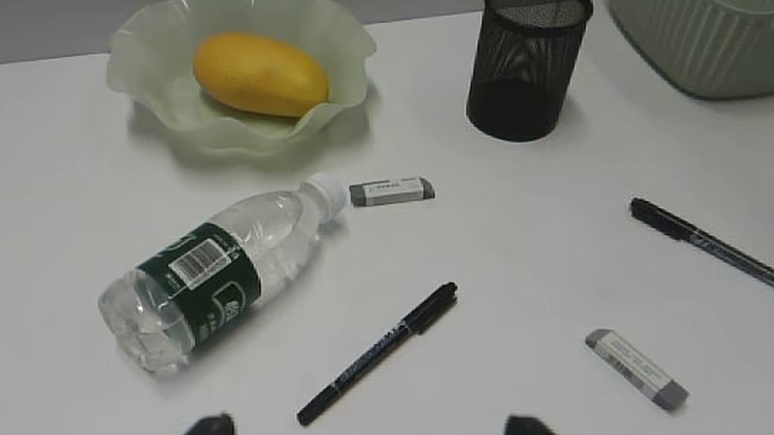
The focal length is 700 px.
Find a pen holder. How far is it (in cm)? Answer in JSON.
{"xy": [529, 56], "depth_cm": 51.1}
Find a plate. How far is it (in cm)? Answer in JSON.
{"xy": [150, 63], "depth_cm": 57.6}
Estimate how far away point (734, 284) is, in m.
0.473
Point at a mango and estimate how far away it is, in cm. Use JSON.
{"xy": [260, 72], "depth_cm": 54.3}
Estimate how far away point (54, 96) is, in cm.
59.6
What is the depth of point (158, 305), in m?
0.389
